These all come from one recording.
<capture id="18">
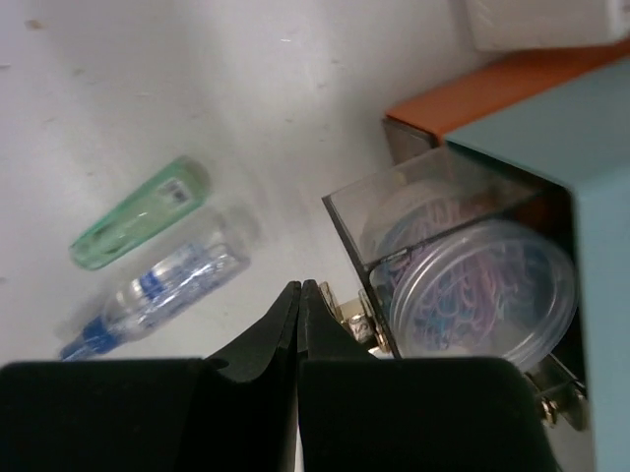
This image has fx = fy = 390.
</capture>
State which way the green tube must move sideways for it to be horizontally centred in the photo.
right

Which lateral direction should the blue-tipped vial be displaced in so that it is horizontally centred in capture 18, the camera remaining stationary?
right

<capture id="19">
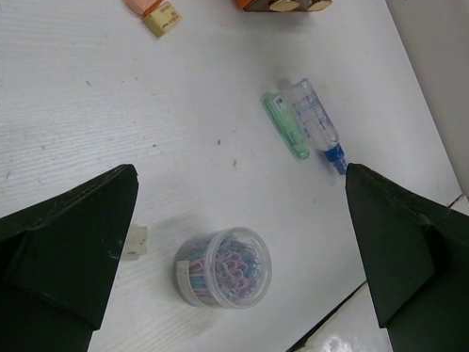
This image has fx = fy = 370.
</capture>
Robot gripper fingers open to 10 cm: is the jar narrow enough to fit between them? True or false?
true

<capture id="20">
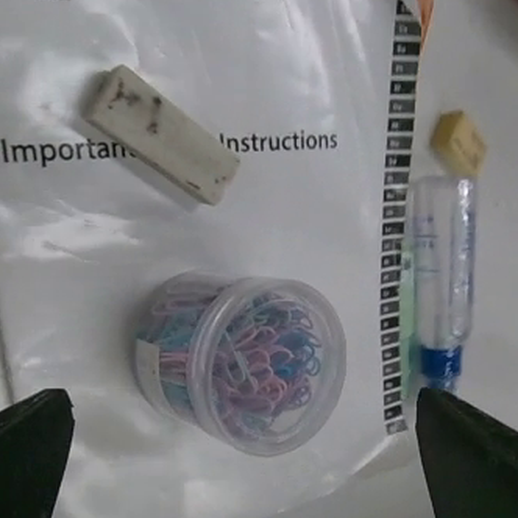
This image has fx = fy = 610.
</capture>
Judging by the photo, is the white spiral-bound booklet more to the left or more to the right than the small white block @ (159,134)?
left

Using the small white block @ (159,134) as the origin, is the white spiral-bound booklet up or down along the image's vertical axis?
down

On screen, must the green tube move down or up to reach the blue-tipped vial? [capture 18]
down

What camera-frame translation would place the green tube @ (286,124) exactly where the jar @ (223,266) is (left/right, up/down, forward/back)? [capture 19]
left: 6.0 cm; down: 10.7 cm; back: 16.0 cm

